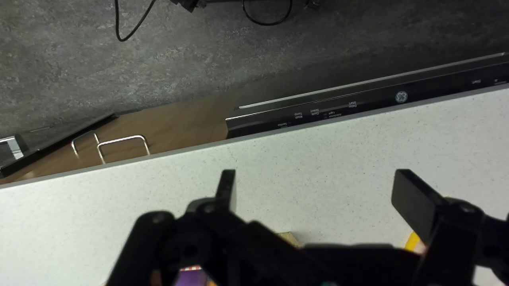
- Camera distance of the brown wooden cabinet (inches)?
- Measured from the camera, the brown wooden cabinet is 30.8 inches away.
